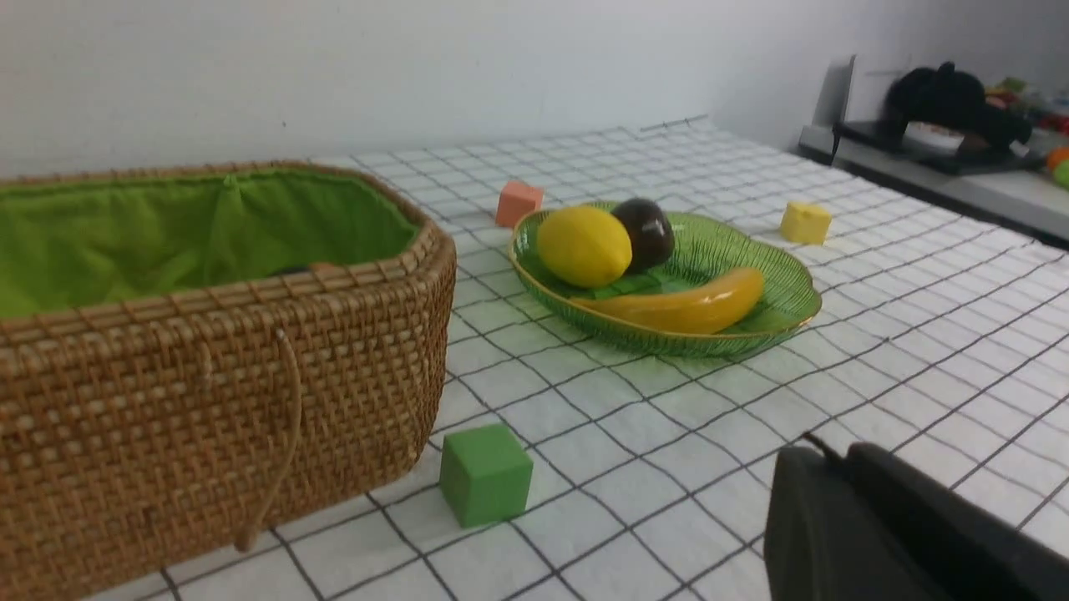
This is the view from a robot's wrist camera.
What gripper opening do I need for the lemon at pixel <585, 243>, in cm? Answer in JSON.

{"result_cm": 7.6}

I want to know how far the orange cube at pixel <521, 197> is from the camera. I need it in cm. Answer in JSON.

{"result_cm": 73.6}

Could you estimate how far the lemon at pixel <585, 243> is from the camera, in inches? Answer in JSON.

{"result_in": 23.7}

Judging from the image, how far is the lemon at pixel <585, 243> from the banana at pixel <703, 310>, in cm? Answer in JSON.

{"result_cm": 10.8}

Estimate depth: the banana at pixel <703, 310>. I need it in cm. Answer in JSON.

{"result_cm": 56.7}

